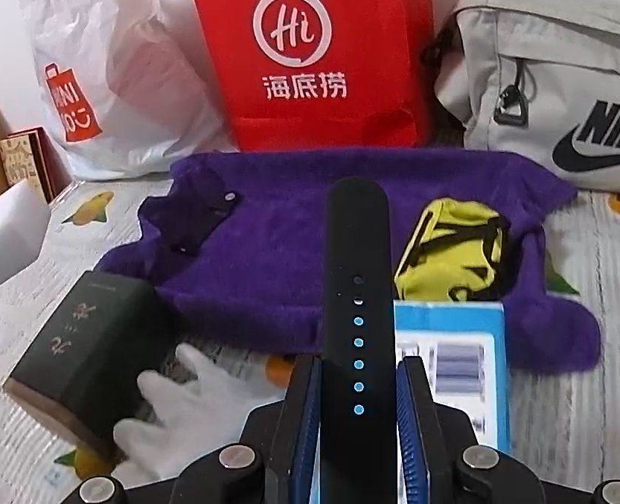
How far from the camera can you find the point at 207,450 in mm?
215

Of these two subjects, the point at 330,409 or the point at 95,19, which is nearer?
the point at 330,409

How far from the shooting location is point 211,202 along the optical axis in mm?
470

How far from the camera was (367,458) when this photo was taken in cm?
10.2

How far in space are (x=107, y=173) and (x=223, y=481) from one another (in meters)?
0.578

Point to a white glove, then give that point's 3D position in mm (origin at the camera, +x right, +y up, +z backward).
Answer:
[192, 409], at (-65, -85, -235)

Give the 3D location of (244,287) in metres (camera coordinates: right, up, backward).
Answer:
(-0.054, -0.029, -0.371)

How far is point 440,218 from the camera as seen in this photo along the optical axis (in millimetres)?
357

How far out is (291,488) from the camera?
0.070 meters

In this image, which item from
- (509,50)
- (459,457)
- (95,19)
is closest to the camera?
(459,457)

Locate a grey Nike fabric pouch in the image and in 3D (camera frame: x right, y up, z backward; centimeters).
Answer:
(608,105), at (25.8, 13.1, -32.5)

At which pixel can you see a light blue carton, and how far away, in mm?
(455,351), 225 mm

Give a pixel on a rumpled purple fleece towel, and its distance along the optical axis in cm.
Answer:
[291, 252], 39.5 cm

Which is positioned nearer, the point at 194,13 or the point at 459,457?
the point at 459,457

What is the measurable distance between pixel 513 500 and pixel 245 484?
1.76 inches

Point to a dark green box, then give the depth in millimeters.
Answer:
[89, 351], 273 millimeters

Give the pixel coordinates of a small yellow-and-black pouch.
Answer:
[455, 248]

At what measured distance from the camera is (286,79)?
0.458m

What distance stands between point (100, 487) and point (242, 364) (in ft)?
0.851

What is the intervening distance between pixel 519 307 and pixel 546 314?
0.019 metres

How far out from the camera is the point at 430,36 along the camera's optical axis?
1.478ft

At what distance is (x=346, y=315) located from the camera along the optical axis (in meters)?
0.122

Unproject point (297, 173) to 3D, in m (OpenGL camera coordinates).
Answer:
(-0.013, 0.080, -0.464)
